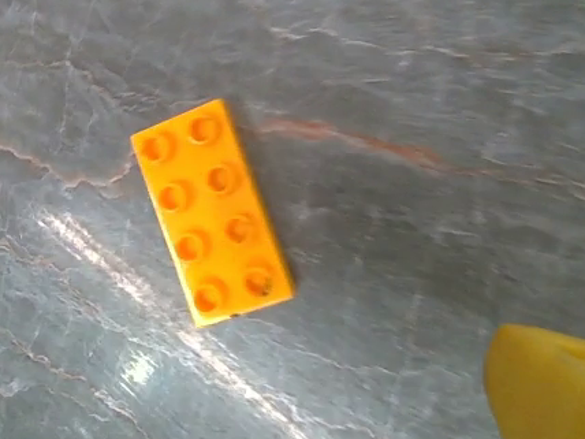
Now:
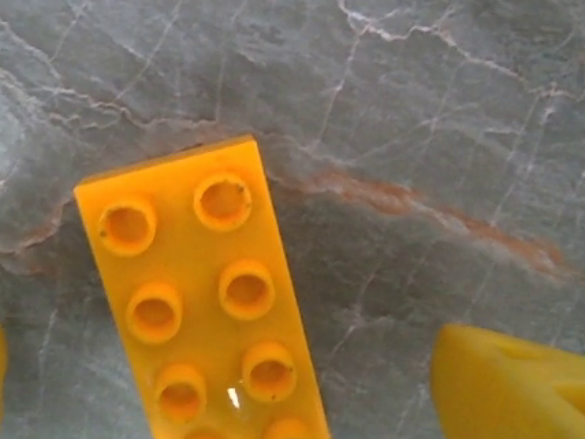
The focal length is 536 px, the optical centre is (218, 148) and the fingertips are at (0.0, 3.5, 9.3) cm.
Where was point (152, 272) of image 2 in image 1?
[169, 172]
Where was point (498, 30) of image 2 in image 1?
[360, 22]
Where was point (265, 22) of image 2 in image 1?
[227, 41]
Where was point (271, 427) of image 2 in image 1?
[244, 266]
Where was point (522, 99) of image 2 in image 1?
[384, 59]
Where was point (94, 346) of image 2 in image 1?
[151, 240]
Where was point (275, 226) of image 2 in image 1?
[233, 140]
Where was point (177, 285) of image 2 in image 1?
[182, 178]
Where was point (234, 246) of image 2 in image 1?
[211, 153]
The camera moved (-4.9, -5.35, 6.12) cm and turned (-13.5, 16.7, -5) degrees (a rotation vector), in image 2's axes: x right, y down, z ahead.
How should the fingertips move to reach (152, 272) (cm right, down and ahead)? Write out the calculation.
In image 1: (169, 172)
Lens distortion: small
With the camera's turn undone = (169, 172) rotated by (13.5, -16.7, 5) degrees = (3, 28)
Shift in y = 28 - 272 = -244 px
Pixels from centre = 28 - 148 = -120 px
Depth = (focal length * move down - pixels from centre * move ahead) / shift = (536 * (-5.35) - (-120) * 6.12) / (-244) = (-2867.6 - (-734.4)) / (-244) = -2133.2 / (-244) = 8.7 cm
Right of the camera = (x - centre x) * depth / focal length = (152 - 218) * 8.7 / 536 = -1.1 cm
Down from the camera = (y - centre y) * depth / focal length = (272 - 148) * 8.7 / 536 = 2.0 cm
Offset = (right, down, depth) - fingertips = (-1.1, 2.0, 8.7) - (0.0, 3.5, 9.3) = (-1.1, -1.5, -0.6) cm
If I closed now, would that point be between the fingertips? maybe
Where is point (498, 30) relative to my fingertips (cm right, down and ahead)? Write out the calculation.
In image 1: (360, 22)
Lens distortion: small
With the camera's turn undone = (360, 22) rotated by (13.5, -16.7, 5) degrees = (222, -108)
Shift in x = 222 - 498 = -276 px
Pixels from centre = 222 - 218 = 4 px
Depth = (focal length * move right - pixels from centre * move ahead) / shift = (536 * (-4.9) - 4 * 6.12) / (-276) = (-2626.4 - 24.48) / (-276) = -2650.88 / (-276) = 9.6 cm
Right of the camera = (x - centre x) * depth / focal length = (498 - 218) * 9.6 / 536 = 5.0 cm
Down from the camera = (y - centre y) * depth / focal length = (30 - 148) * 9.6 / 536 = -2.1 cm
Offset = (right, down, depth) - fingertips = (5.0, -2.1, 9.6) - (0.0, 3.5, 9.3) = (5.0, -5.6, 0.3) cm
If I closed now, would that point be between the fingertips? no
